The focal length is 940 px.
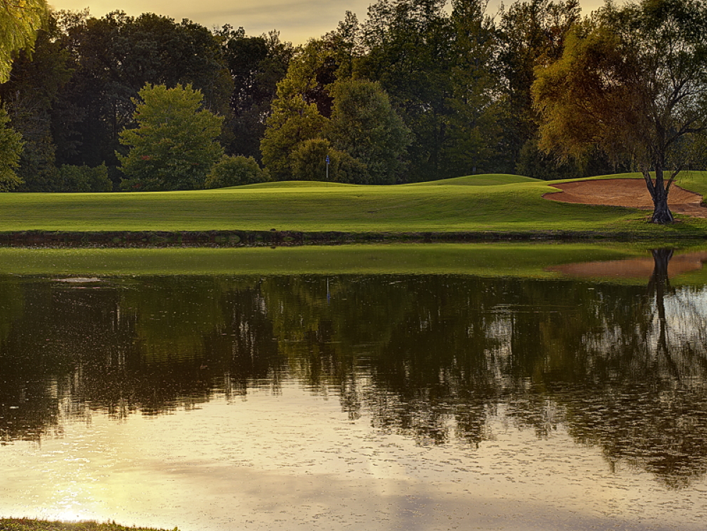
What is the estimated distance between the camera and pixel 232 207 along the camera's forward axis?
42.1 metres

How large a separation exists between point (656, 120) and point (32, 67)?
53.1 m

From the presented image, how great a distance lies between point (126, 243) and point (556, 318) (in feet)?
71.8

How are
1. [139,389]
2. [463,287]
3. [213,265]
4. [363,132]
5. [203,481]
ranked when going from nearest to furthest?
[203,481] → [139,389] → [463,287] → [213,265] → [363,132]

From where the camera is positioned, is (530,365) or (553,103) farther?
(553,103)

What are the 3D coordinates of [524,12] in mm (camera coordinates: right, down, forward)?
(14070, -20800, 78001)

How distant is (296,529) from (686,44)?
3568 centimetres

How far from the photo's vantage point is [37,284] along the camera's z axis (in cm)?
2136

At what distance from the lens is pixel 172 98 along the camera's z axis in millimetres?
69710

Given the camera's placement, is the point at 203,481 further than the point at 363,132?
No

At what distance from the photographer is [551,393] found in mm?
10328

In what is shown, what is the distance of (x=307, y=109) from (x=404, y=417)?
64.8 meters

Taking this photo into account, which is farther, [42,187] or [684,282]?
[42,187]

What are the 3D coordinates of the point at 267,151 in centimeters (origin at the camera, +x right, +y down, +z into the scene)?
(-668, -882, 7255)

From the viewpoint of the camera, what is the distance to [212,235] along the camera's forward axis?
117 feet

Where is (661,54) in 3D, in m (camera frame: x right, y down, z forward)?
(12.17, -8.33, 37.86)

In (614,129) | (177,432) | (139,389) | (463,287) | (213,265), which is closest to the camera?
(177,432)

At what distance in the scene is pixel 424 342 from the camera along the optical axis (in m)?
13.7

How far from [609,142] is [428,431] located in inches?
1274

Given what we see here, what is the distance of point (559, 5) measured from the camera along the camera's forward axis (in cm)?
7404

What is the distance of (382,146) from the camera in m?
70.1

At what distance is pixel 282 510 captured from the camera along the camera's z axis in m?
6.59

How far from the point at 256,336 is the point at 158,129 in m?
57.5
